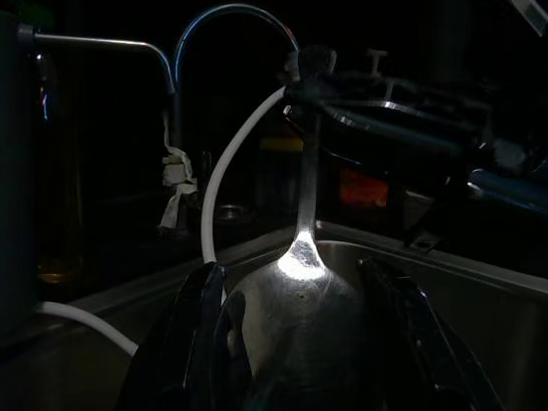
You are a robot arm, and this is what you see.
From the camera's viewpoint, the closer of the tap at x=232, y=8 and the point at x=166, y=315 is the point at x=166, y=315.
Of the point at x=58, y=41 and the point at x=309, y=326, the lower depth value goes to the point at x=309, y=326.
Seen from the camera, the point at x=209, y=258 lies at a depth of 28.6 cm.
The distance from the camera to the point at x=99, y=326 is 33.7 cm.
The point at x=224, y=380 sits 9.2 cm from the camera.
